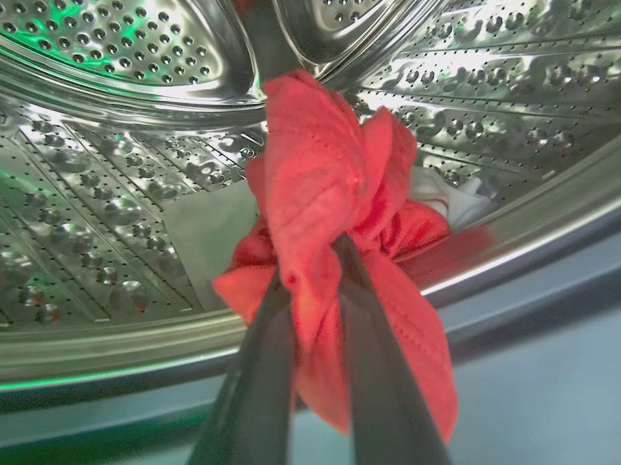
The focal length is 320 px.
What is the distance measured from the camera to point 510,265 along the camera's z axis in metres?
0.139

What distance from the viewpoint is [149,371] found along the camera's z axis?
0.467ft

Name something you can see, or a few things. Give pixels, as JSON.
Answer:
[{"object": "red garment", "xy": [315, 168]}]

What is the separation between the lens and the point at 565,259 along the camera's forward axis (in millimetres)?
129

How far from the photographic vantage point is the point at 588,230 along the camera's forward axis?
0.124 metres

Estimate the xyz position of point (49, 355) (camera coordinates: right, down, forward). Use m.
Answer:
(-0.105, 0.050, 0.130)

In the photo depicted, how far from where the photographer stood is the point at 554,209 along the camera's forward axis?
137 mm

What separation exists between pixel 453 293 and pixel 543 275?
3.9cm

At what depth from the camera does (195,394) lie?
5.47 inches

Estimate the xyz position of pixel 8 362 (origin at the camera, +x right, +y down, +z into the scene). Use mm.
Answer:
(-116, 50, 124)

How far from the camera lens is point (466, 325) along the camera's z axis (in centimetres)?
14.1

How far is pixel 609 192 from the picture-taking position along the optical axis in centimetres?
12.2
